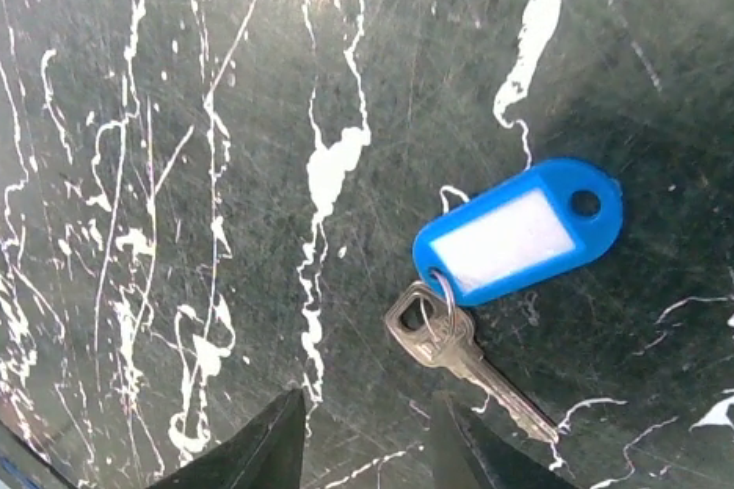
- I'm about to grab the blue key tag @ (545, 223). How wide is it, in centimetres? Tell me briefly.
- Width-wise, the blue key tag @ (545, 223) comes in at 2.2 cm.
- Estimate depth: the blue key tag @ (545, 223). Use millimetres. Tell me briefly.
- From where the picture was taken, the blue key tag @ (545, 223) is about 121 mm away.
